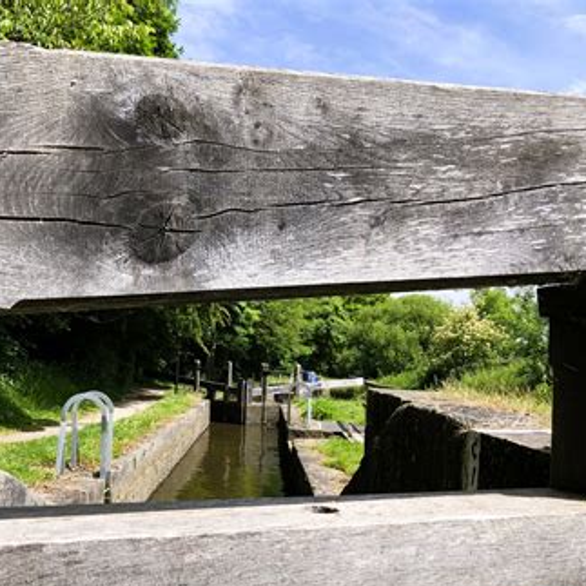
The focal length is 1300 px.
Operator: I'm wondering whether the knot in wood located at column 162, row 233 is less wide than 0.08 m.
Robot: Yes
